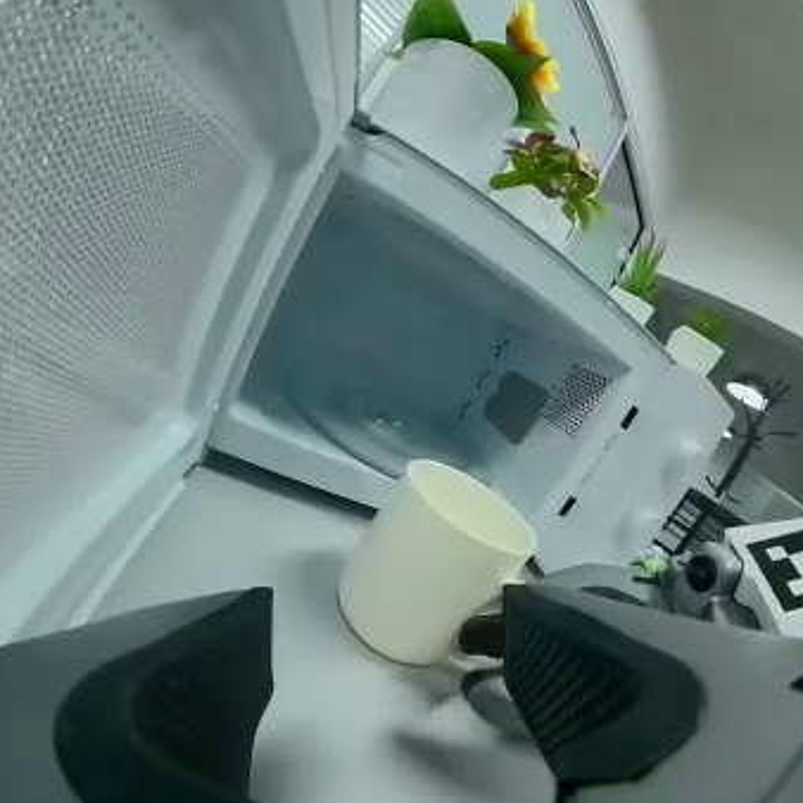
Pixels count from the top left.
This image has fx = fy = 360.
> I'm wondering whether the cup is less wide than 2.8 centimeters. Write 1 for yes and 0 for no.
0
> please estimate depth for the cup
15.5 centimeters
